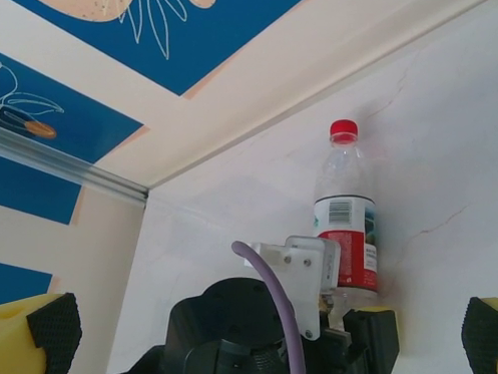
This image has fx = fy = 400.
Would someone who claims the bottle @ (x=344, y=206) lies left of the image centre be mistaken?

yes

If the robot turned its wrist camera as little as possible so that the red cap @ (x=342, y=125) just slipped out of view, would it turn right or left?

left

